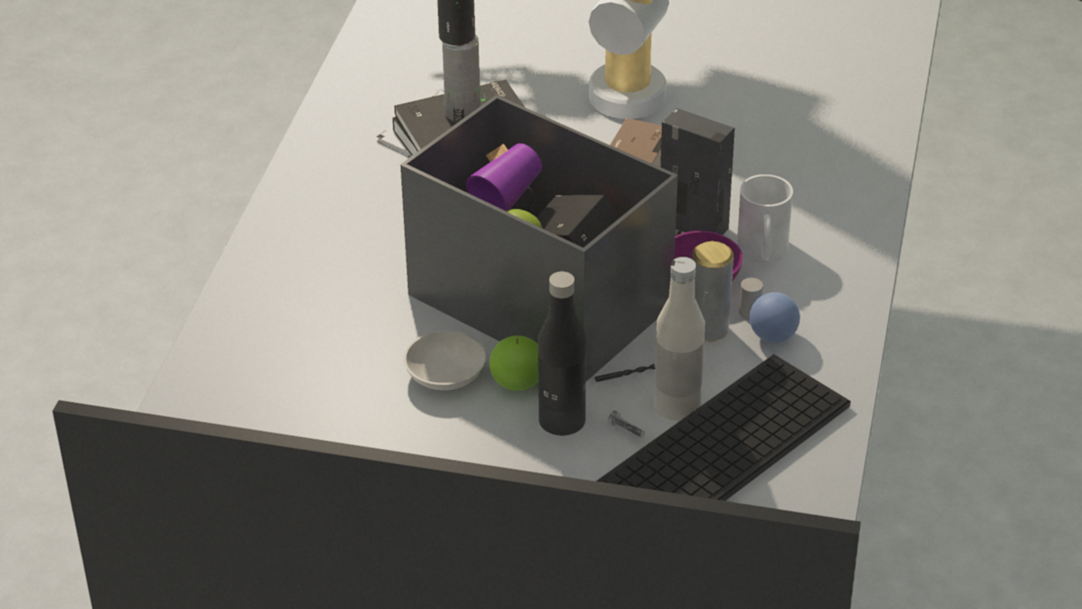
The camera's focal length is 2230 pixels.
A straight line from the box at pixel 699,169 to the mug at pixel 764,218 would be 0.4 feet long.
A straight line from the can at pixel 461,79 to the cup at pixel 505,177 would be 1.2 feet long.
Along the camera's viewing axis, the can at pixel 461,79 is 10.5 feet out.
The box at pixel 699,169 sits 10.0 feet from the camera.
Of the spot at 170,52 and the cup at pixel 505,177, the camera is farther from the spot at 170,52.
